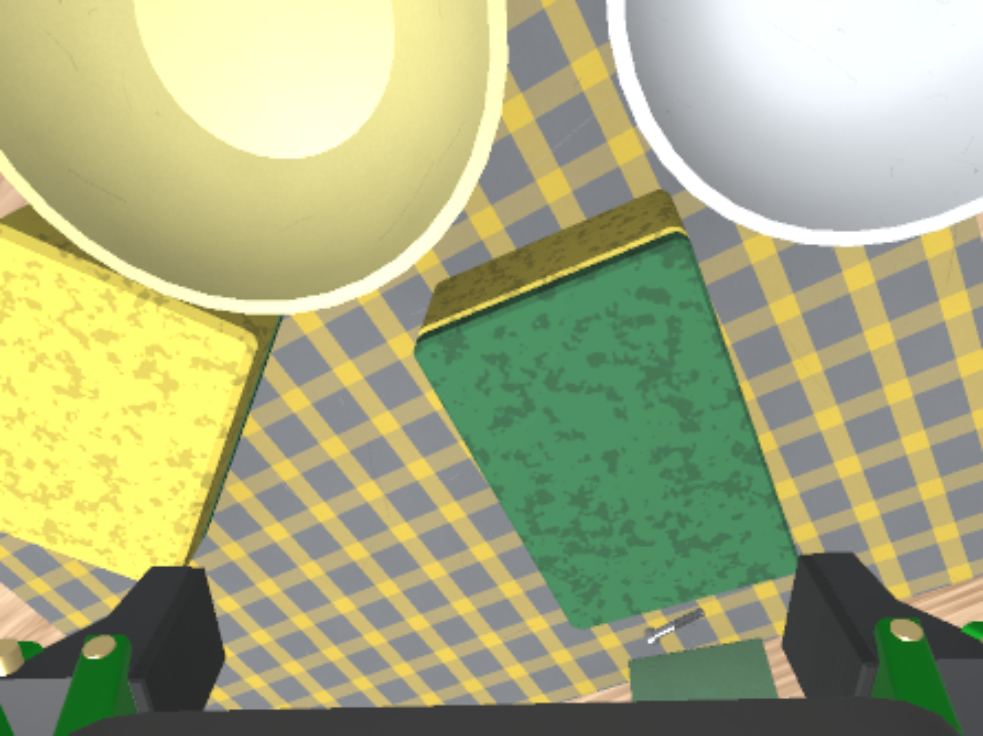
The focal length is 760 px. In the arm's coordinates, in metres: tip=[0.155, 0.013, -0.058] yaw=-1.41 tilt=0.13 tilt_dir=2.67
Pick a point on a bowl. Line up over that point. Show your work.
Bowl: at (236, 133)
Going straight down, the gripper lands at: (512, 488)
Error right in the picture ≈ -0.060 m
Error up in the picture ≈ 0.072 m
Picture right, in the arm's axes = (cos(yaw), sin(yaw)) = (cos(-1.41), sin(-1.41)) = (0.160, -0.987)
Picture up, in the arm's axes = (-sin(yaw), cos(yaw)) = (0.987, 0.160)
Move = error right * picture right + error up * picture up = -0.060 * (0.160, -0.987) + 0.072 * (0.987, 0.160) = (0.061, 0.071) m
Target = tip + move = (0.155, 0.013) + (0.061, 0.071) = (0.216, 0.084) m
Distance to move = sqrt(0.061^2 + 0.071^2) = 0.094 m
Lined up before moving (within 0.02 m)? 0.094 >= 0.02, so no
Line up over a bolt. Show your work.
Bolt: at (671, 626)
Going straight down, the gripper lands at: (512, 488)
Error right in the picture ≈ 0.048 m
Error up in the picture ≈ -0.079 m
Picture right, in the arm's axes = (cos(yaw), sin(yaw)) = (cos(-1.41), sin(-1.41)) = (0.160, -0.987)
Picture up, in the arm's axes = (-sin(yaw), cos(yaw)) = (0.987, 0.160)
Move = error right * picture right + error up * picture up = 0.048 * (0.160, -0.987) + (-0.079) * (0.987, 0.160) = (-0.070, -0.060) m
Target = tip + move = (0.155, 0.013) + (-0.070, -0.060) = (0.085, -0.047) m
Distance to move = sqrt((-0.070)^2 + (-0.060)^2) = 0.092 m
Lined up before moving (within 0.02 m)? 0.092 >= 0.02, so no
